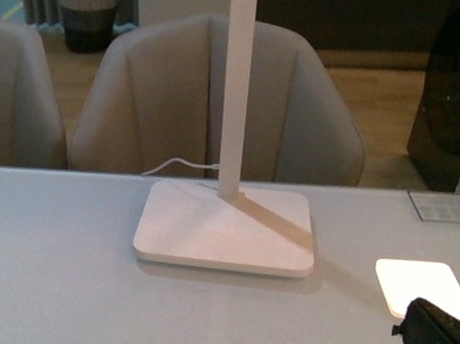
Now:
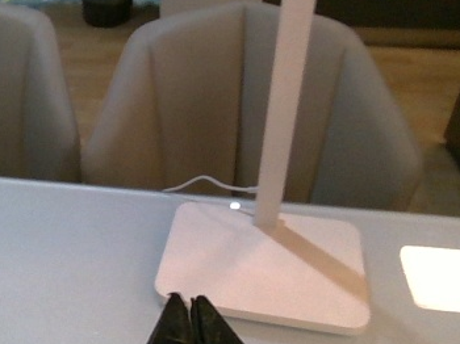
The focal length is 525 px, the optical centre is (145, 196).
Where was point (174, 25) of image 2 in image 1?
[148, 34]
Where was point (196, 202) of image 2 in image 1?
[169, 181]
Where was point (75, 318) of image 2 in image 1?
[65, 272]
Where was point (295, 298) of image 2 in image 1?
[251, 249]
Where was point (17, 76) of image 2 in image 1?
[9, 81]
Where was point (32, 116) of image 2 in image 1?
[22, 116]
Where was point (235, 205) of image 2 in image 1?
[204, 183]
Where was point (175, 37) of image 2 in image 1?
[149, 44]
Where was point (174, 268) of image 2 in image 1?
[149, 230]
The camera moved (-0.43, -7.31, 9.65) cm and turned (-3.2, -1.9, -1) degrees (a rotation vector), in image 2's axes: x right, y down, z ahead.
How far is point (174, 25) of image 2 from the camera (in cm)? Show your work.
In image 1: (148, 34)
Lens distortion: small
Without the rotation = (148, 34) rotated by (3.2, 1.9, 1) degrees = (169, 1)
Parallax in y = 1 - 25 = -24 px
Pixels from centre = 1 - 196 = -195 px
Depth = (focal length * move down - pixels from centre * move ahead) / parallax = (525 * (-7.31) - (-195) * 9.65) / (-24) = (-3837.75 - (-1881.75)) / (-24) = -1956 / (-24) = 81.5 cm
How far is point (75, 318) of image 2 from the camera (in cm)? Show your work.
In image 1: (65, 272)
Lens distortion: small
Without the rotation = (65, 272) rotated by (3.2, 1.9, 1) degrees = (82, 241)
Parallax in y = 241 - 318 = -77 px
Pixels from centre = 241 - 196 = 45 px
Depth = (focal length * move down - pixels from centre * move ahead) / parallax = (525 * (-7.31) - 45 * 9.65) / (-77) = (-3837.75 - 434.25) / (-77) = -4272 / (-77) = 55.5 cm
